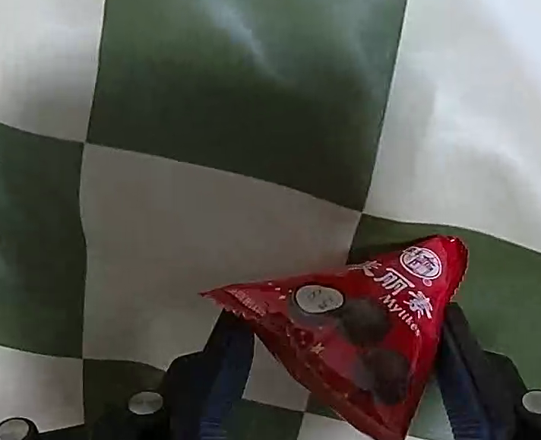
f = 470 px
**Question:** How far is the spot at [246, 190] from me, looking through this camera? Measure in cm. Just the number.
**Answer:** 13.5

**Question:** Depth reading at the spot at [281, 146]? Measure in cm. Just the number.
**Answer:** 13.1

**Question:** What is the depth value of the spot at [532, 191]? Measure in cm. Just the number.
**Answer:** 12.4

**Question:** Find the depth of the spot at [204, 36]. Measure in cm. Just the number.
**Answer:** 12.5

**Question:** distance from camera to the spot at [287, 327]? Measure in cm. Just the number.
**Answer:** 10.1

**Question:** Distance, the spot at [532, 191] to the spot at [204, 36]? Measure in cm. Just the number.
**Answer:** 10.8

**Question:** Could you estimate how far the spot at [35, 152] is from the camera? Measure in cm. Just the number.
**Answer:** 13.8

